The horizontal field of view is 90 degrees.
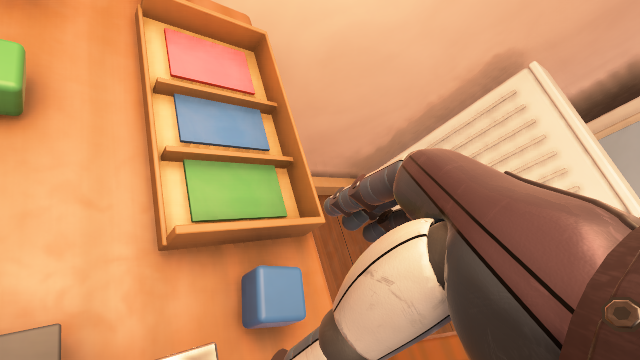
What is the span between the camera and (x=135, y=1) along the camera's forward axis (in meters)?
0.404

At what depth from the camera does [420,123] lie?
4.411ft

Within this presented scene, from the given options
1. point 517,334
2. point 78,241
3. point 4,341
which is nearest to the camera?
point 517,334

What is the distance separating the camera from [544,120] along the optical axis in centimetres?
97.3

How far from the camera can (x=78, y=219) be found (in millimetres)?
258

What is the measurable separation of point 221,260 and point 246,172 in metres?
0.102

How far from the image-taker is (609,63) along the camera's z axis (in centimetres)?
134.8

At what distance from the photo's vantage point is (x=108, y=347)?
23.2 cm

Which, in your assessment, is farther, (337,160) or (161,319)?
(337,160)

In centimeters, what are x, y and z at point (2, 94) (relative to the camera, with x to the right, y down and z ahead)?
(-23.8, -6.4, 24.1)

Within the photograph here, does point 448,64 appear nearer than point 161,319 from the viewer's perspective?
No

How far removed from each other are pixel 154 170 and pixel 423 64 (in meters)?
0.902

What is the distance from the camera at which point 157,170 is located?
0.977 ft

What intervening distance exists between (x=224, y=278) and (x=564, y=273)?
0.298m

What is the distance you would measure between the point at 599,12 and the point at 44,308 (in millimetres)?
1458

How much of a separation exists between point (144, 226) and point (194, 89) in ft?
0.530

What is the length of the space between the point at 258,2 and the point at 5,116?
1.661 feet

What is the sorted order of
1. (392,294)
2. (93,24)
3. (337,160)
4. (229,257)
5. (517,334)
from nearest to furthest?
(517,334) < (392,294) < (229,257) < (93,24) < (337,160)

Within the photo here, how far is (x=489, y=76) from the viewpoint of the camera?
1.161m

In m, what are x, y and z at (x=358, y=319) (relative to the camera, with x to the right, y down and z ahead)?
(0.010, 0.035, 0.080)

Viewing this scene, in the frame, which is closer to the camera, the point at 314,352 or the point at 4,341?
the point at 314,352

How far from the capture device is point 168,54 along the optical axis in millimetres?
378

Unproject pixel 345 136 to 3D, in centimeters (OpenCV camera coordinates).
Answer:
(10.0, -17.1, 125.7)
